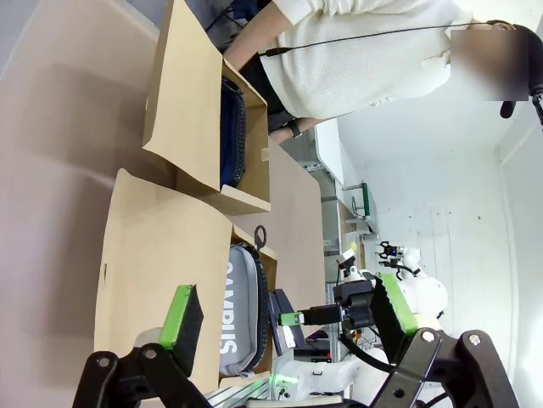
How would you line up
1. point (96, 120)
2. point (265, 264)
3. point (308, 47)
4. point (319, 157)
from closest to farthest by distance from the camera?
1. point (96, 120)
2. point (265, 264)
3. point (308, 47)
4. point (319, 157)

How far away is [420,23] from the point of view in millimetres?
610

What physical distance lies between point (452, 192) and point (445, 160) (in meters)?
0.423

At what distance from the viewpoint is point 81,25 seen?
313 mm

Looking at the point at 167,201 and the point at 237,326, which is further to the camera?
the point at 237,326

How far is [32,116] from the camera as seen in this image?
0.847ft

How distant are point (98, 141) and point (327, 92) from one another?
0.648m

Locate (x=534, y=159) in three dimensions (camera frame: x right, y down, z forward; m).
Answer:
(2.726, -0.509, 2.328)

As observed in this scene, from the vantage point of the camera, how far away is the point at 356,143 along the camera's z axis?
340.8 centimetres

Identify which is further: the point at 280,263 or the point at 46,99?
the point at 280,263

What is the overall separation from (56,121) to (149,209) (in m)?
0.160

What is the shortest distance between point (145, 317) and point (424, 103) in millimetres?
3033

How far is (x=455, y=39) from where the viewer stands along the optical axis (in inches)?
23.90

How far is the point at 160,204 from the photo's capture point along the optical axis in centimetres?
34.4

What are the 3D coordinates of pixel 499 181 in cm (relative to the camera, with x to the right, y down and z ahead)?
(272.7, -32.3, 296.8)

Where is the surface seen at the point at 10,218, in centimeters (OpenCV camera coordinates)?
(-26.4, 1.0, 23.1)

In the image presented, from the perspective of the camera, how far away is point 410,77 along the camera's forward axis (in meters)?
0.739

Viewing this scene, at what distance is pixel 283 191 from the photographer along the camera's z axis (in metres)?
0.912

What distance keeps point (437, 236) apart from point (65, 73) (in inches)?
142.25

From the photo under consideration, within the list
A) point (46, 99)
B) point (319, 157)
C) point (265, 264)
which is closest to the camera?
point (46, 99)

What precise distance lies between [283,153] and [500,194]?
10.869 ft

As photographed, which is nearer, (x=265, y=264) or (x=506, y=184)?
(x=265, y=264)

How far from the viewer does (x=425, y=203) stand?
130.70 inches
